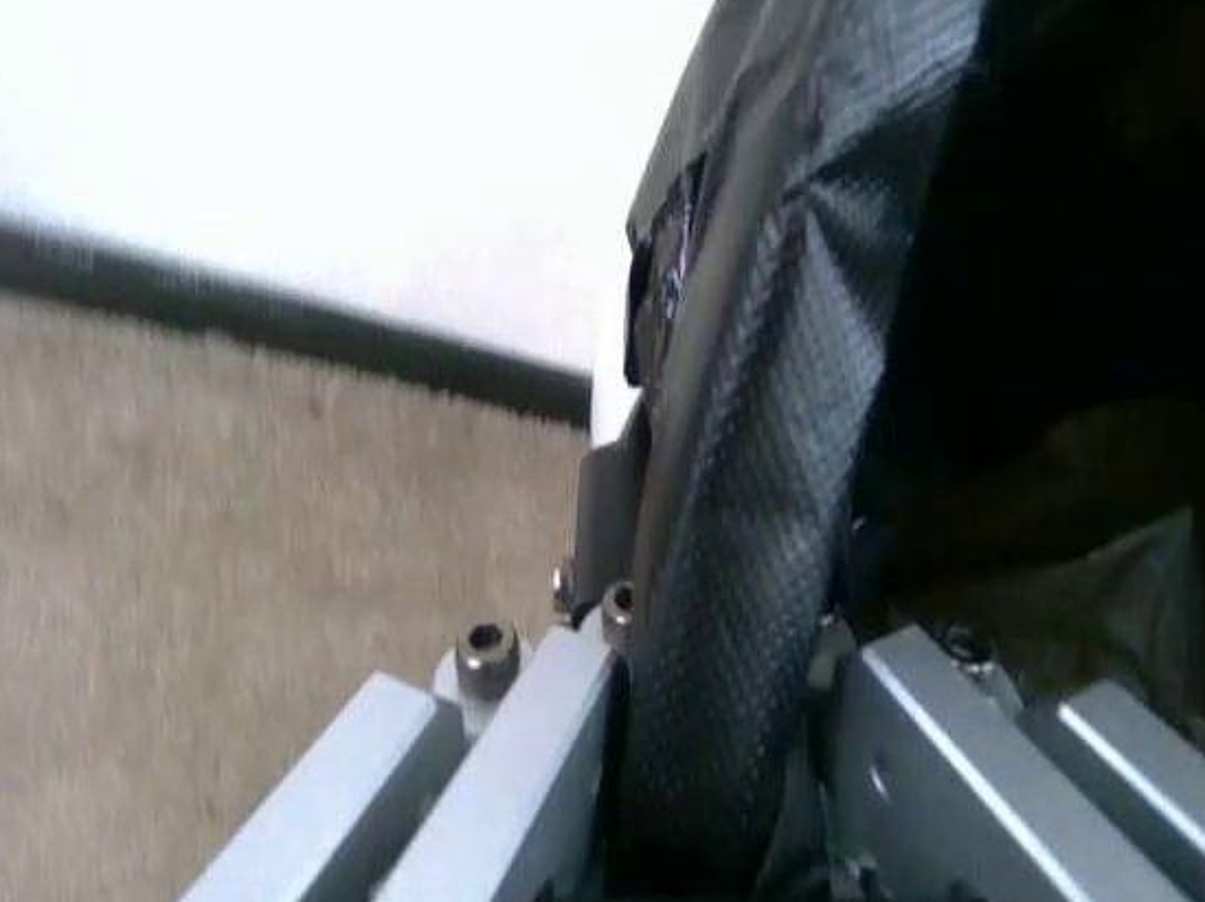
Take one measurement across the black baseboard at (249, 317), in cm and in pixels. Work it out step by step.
Actual span ≈ 3.8 cm
Edges: (244, 342), (257, 288)
Span in pixels = sqrt((257 - 244)^2 + (342 - 288)^2) = 56 px
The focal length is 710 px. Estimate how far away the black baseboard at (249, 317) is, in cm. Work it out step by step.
Depth = focal length * actual span / span in pixels = 710 * 3.8 / 56 = 48.2 cm
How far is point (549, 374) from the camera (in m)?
0.60
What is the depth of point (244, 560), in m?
0.47
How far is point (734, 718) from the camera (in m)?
0.08
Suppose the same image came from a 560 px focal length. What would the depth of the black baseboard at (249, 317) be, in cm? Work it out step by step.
Depth = focal length * actual span / span in pixels = 560 * 3.8 / 56 = 38.0 cm
